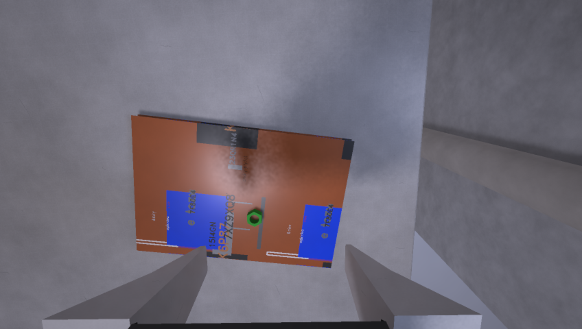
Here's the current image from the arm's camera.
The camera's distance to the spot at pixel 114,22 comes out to eight inches.
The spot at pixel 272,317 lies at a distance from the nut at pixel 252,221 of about five inches.
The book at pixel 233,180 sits nine inches from the camera.
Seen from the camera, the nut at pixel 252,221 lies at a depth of nine inches.
